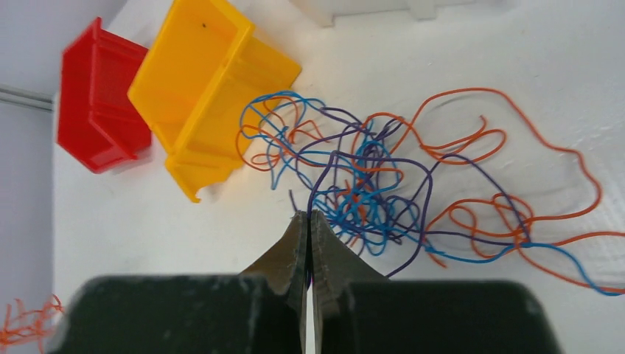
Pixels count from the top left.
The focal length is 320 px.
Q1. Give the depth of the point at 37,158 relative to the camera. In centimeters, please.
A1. 71.5 centimeters.

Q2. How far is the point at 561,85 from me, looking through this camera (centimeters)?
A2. 18.3 centimeters.

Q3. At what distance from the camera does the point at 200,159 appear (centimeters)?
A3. 28.7 centimeters.

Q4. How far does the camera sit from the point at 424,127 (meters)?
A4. 0.227 meters.

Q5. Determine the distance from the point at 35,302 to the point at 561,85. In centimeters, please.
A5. 86.4 centimeters.

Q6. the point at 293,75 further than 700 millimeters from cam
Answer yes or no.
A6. No.

